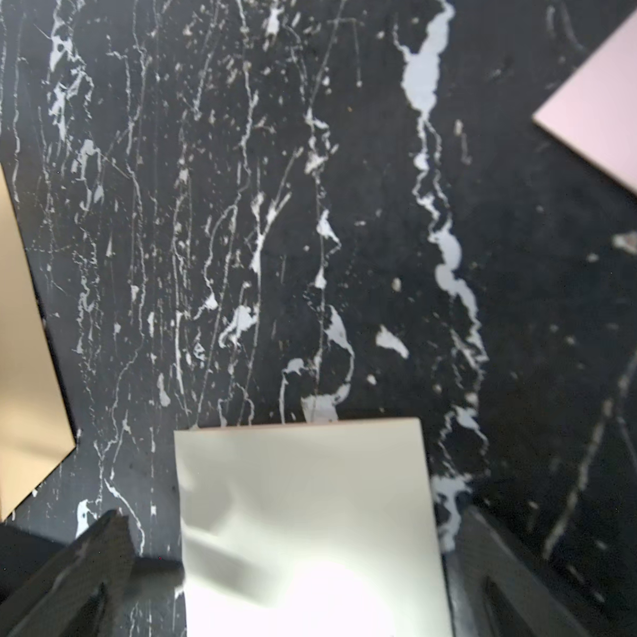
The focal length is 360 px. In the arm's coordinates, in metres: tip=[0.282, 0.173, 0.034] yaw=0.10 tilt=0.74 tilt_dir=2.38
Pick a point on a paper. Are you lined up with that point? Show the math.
Paper: at (309, 516)
Going straight down, the gripper lands at: (337, 494)
Offset right in the picture ≈ -0.010 m
Offset up in the picture ≈ -0.009 m
Picture right, in the arm's axes = (cos(yaw), sin(yaw)) = (cos(0.10), sin(0.10)) = (0.995, 0.100)
Picture up, in the arm's axes = (-sin(yaw), cos(yaw)) = (-0.100, 0.995)
Move = offset right * picture right + offset up * picture up = -0.010 * (0.995, 0.100) + (-0.009) * (-0.100, 0.995) = (-0.009, -0.010) m
New position = tip + move = (0.282, 0.173) + (-0.009, -0.010) = (0.273, 0.163) m
Length of the move = sqrt((-0.009)^2 + (-0.010)^2) = 0.013 m
Lined up (within 0.02 m)? 0.013 < 0.02, so yes
